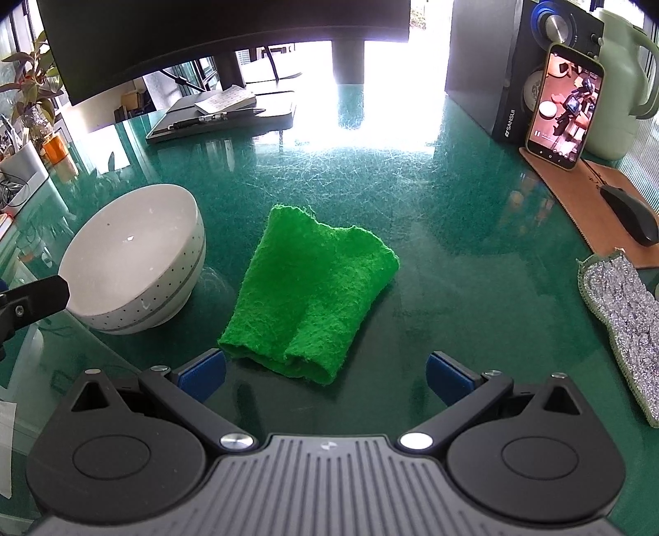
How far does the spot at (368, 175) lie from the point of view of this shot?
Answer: 27.5 centimeters
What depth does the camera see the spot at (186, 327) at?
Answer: 18.4 centimeters
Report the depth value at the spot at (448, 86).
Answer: 42.8 centimeters
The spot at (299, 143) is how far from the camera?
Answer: 32.1 centimeters
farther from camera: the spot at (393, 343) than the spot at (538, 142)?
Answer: no
